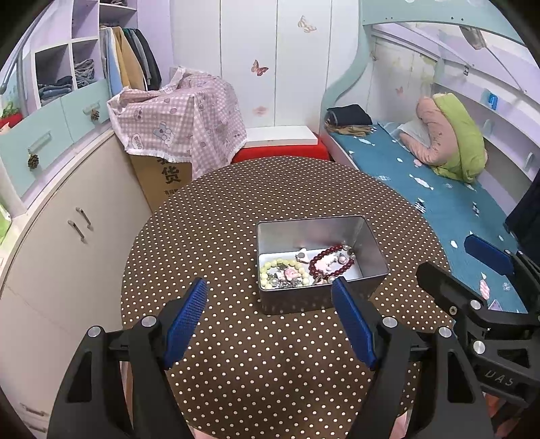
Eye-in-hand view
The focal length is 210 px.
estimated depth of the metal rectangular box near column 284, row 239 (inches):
11.1
